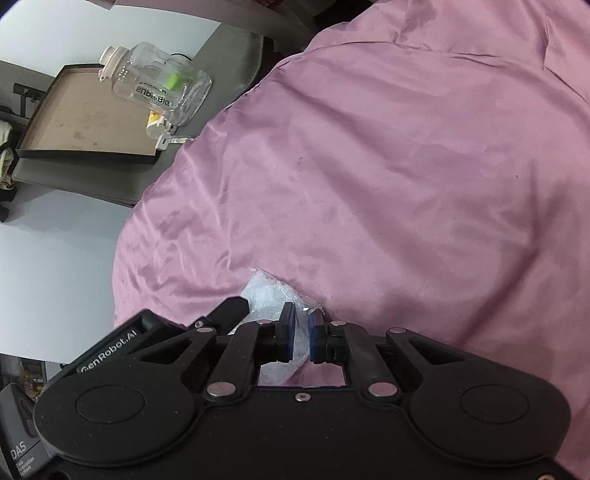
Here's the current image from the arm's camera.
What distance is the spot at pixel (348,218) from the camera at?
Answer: 150 millimetres
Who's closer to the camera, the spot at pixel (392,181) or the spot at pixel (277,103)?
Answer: The spot at pixel (392,181)
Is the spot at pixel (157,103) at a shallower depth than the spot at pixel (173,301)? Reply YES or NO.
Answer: NO
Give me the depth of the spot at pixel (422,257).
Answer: 122 millimetres
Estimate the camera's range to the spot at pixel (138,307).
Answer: 365 millimetres
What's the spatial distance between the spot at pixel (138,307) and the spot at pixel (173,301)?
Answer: 135 millimetres
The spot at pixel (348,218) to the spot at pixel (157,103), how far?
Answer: 474 millimetres
